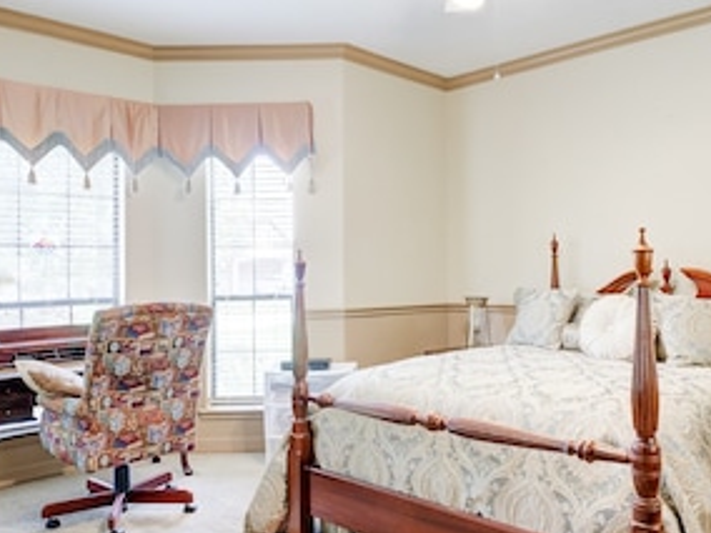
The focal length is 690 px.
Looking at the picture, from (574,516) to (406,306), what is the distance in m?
3.13

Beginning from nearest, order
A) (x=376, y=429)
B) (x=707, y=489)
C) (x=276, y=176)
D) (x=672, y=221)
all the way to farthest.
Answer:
(x=707, y=489), (x=376, y=429), (x=672, y=221), (x=276, y=176)

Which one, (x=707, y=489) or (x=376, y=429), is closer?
(x=707, y=489)

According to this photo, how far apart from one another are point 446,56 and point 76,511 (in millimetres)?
3693

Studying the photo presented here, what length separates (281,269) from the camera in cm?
489

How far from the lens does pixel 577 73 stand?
460 centimetres

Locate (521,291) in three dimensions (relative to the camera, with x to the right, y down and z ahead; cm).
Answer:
(113, 17, 451)

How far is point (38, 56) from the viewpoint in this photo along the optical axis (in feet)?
14.4

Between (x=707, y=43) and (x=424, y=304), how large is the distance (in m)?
2.62

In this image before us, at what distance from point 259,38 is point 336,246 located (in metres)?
1.48

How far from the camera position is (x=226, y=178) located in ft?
16.1

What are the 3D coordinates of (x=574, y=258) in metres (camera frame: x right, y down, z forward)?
(1.52, -0.05, 4.59)

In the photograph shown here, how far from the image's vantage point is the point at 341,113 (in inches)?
189

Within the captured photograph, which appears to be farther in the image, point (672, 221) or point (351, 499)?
point (672, 221)

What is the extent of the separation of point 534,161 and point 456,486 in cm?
302

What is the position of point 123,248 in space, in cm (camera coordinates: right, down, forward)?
(-152, -11, 473)

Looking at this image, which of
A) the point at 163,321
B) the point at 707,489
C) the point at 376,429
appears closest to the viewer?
the point at 707,489

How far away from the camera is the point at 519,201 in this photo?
495cm

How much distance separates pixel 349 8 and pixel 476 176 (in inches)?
68.7

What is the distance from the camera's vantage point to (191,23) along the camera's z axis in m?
4.38

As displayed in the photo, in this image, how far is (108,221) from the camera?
15.5 feet

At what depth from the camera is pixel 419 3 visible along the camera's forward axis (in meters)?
3.95
